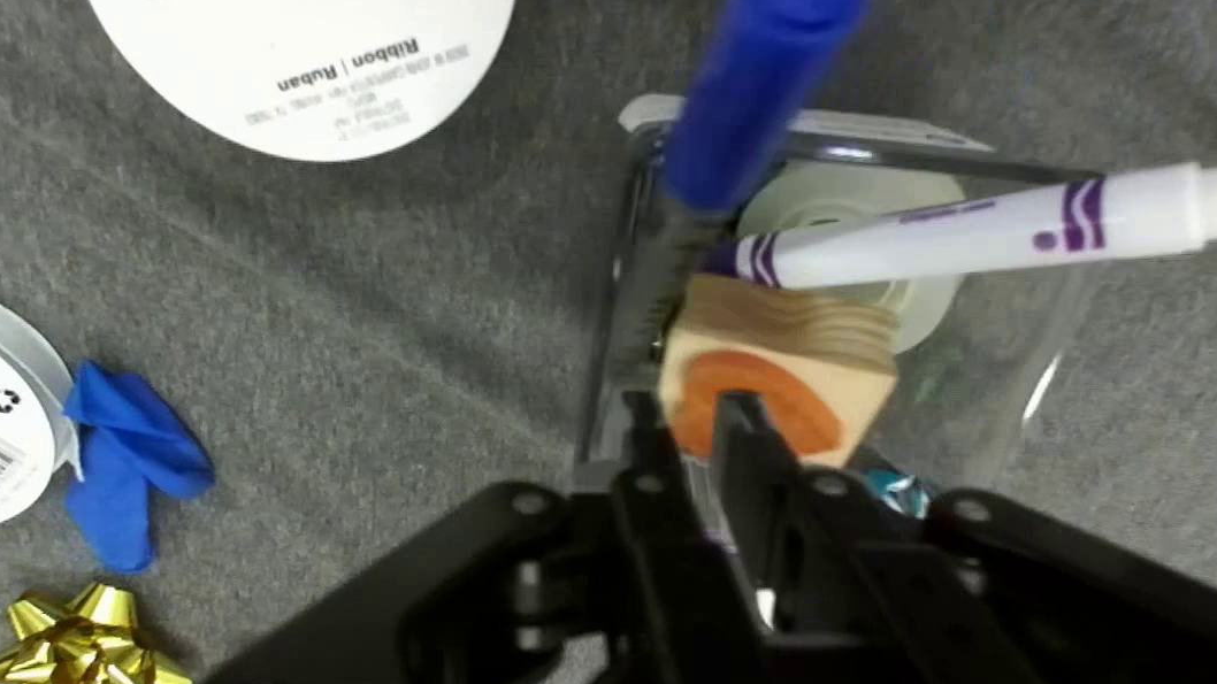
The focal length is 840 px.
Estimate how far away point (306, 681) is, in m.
0.086
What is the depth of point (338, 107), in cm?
21.3
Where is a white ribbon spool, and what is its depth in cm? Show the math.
Pixel: (374, 69)
Edges: (119, 52), (497, 52)
Span in the image = 497 - 119 = 378 px
Real span ≈ 9.1 cm
Depth = focal length * real span / span in the image = 840 * 9.1 / 378 = 20.2 cm
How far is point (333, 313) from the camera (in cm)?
26.5
